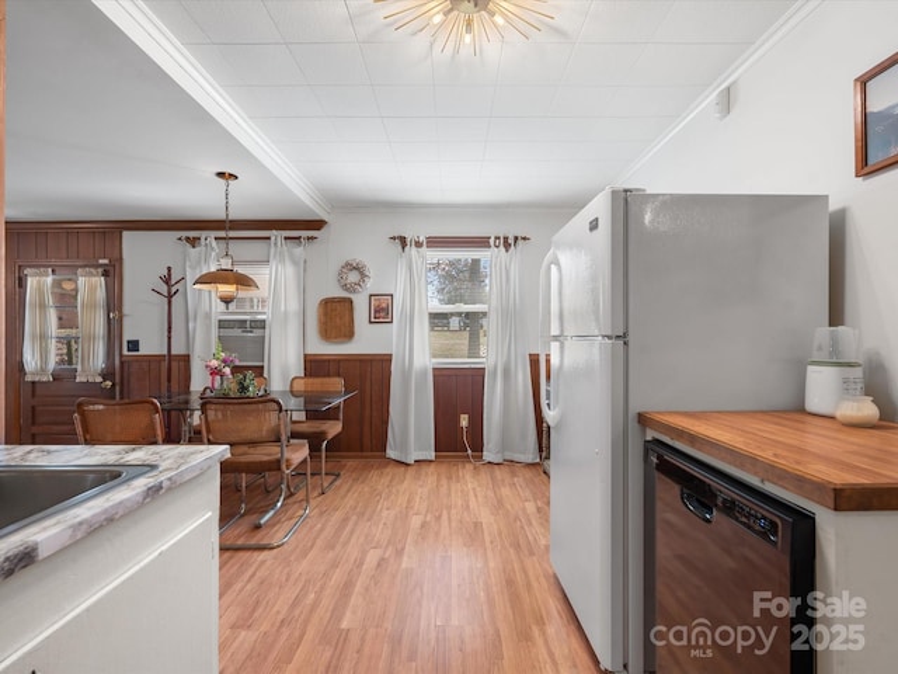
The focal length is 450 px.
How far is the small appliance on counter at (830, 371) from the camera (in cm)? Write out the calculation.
Endpoints: (833, 327), (833, 416)
True size ≈ 27.3 cm
Apparent size = 416 − 327 = 89 px
Depth = focal length × true size ÷ apparent size = 450 × 27.3 ÷ 89 = 138.0 cm
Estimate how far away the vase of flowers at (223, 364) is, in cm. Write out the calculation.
Endpoints: (219, 342), (219, 389)
True size ≈ 34.8 cm
Apparent size = 389 − 342 = 47 px
Depth = focal length × true size ÷ apparent size = 450 × 34.8 ÷ 47 = 333.2 cm
